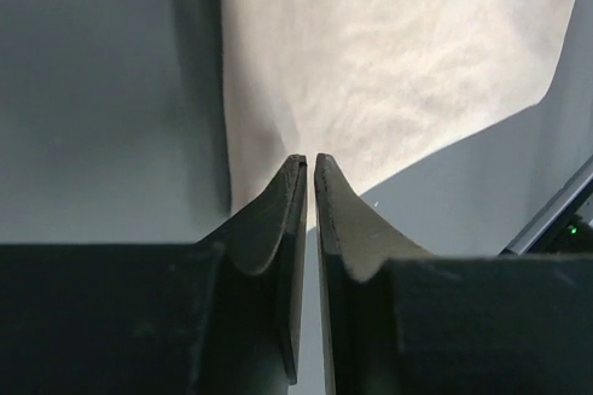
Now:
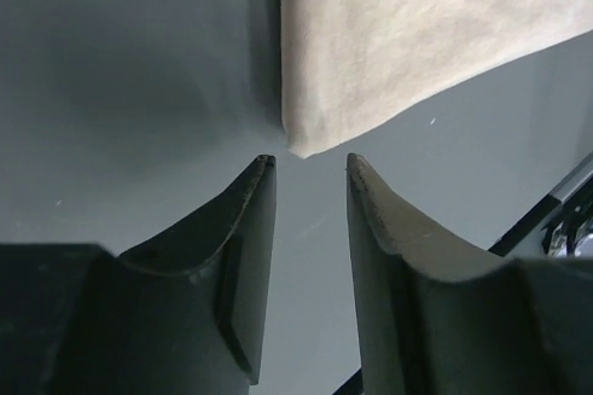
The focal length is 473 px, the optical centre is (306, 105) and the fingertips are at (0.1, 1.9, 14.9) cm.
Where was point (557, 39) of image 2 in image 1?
[486, 123]
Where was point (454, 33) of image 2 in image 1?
[388, 135]
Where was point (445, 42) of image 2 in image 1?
[380, 145]
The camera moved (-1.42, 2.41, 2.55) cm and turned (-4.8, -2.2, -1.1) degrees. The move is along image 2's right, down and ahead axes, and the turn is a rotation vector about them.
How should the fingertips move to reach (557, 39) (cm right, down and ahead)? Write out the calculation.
In image 1: (486, 123)
Lens distortion: small
Corrected for the turn = (486, 123) rotated by (4.8, 2.2, 1.1) degrees = (507, 87)
Disparity in x = 507 - 557 = -50 px
Pixels from centre = 507 - 306 = 201 px
Depth = (focal length * move right - pixels from centre * move ahead) / disparity = (473 * (-1.42) - 201 * 2.55) / (-50) = (-671.66 - 512.55) / (-50) = -1184.21 / (-50) = 23.7 cm
Right of the camera = (x - centre x) * depth / focal length = (557 - 306) * 23.7 / 473 = 12.6 cm
Down from the camera = (y - centre y) * depth / focal length = (39 - 105) * 23.7 / 473 = -3.3 cm
Offset = (right, down, depth) - fingertips = (12.6, -3.3, 23.7) - (0.1, 1.9, 14.9) = (12.5, -5.2, 8.8) cm
Between the fingers? no
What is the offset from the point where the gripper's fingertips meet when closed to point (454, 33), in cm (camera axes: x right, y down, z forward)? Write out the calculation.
In image 1: (388, 135)
Lens distortion: small
Corrected for the turn = (388, 135) rotated by (4.8, 2.2, 1.1) degrees = (406, 97)
Disparity in y = 97 - 33 = 64 px
Pixels from centre = 97 - 105 = -8 px
Depth = (focal length * move down - pixels from centre * move ahead) / disparity = (473 * 2.41 - (-8) * 2.55) / 64 = (1139.93 - (-20.4)) / 64 = 1160.33 / 64 = 18.1 cm
Right of the camera = (x - centre x) * depth / focal length = (454 - 306) * 18.1 / 473 = 5.7 cm
Down from the camera = (y - centre y) * depth / focal length = (33 - 105) * 18.1 / 473 = -2.8 cm
Offset = (right, down, depth) - fingertips = (5.7, -2.8, 18.1) - (0.1, 1.9, 14.9) = (5.6, -4.7, 3.2) cm
Between the fingers? no
